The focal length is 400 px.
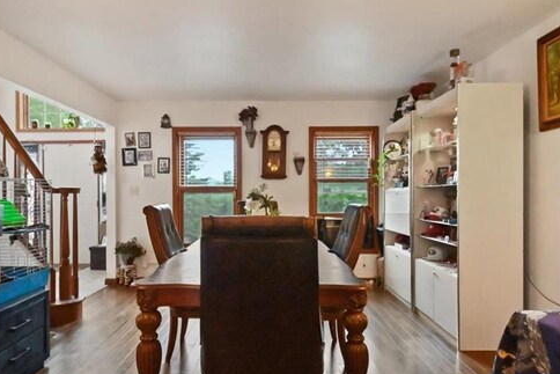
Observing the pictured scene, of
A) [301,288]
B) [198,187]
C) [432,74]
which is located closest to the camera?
[301,288]

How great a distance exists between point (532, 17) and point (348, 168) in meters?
2.74

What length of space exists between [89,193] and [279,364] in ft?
20.1

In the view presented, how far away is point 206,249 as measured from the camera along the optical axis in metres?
1.43

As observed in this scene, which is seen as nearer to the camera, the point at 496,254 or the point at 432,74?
the point at 496,254

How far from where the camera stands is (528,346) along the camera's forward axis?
1038mm

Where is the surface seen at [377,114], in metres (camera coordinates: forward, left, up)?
(5.35, -1.27, 0.95)

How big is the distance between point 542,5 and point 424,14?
758 mm

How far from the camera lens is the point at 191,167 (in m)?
5.34

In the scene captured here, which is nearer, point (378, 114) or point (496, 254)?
point (496, 254)

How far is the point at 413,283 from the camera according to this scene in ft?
12.9

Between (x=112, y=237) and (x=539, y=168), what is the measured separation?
15.3 feet

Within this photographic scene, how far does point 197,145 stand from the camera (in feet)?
17.5

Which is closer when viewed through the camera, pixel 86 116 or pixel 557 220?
pixel 557 220

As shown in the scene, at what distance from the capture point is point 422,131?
162 inches

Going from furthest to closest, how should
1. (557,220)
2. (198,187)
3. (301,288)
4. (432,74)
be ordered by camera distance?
(198,187)
(432,74)
(557,220)
(301,288)

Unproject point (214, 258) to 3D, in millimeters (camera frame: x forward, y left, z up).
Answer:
(1427, 237, -261)

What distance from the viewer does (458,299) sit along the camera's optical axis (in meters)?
2.98

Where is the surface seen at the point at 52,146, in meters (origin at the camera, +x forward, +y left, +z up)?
(6.55, 3.78, 0.67)

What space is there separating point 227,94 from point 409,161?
7.50ft

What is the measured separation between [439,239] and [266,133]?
2559mm

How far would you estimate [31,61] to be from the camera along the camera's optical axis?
334cm

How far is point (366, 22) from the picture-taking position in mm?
2933
